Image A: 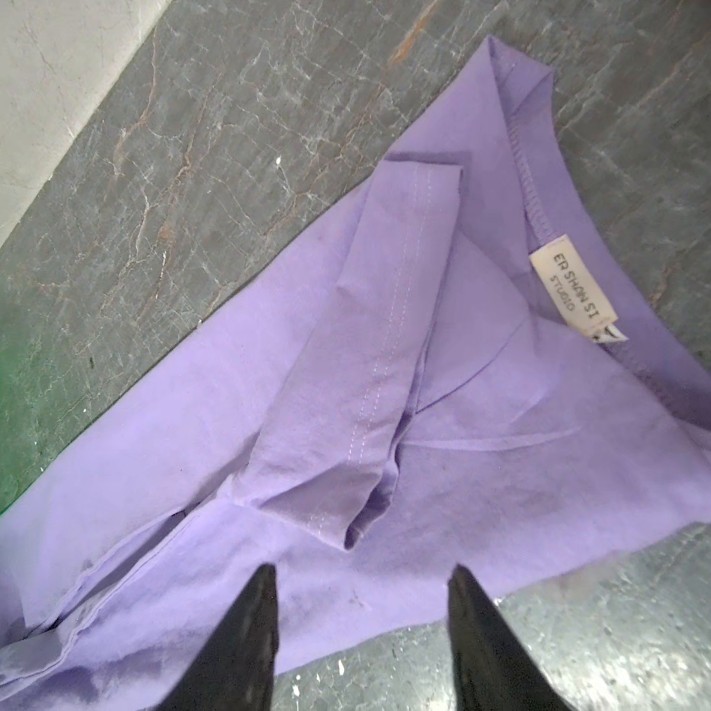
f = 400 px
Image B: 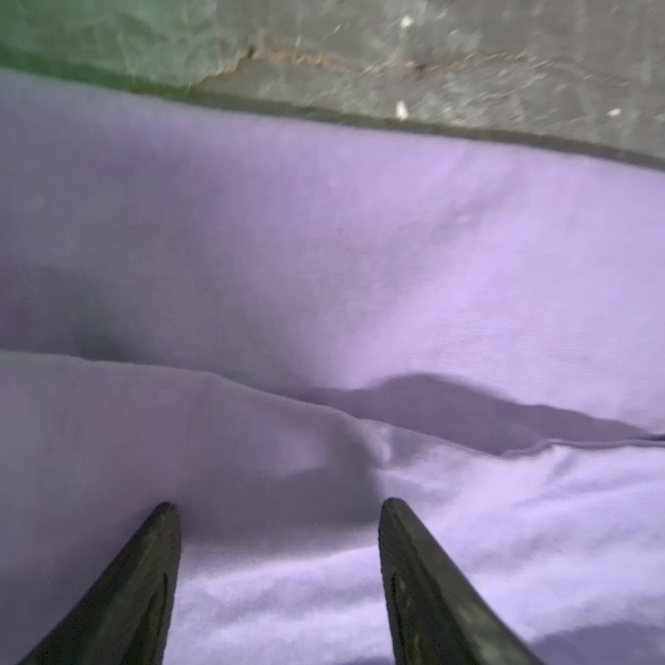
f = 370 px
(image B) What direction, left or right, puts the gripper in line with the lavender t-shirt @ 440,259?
right
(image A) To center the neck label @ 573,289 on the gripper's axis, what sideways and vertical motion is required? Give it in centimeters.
About 8.8 centimeters to the right and 3.7 centimeters up.
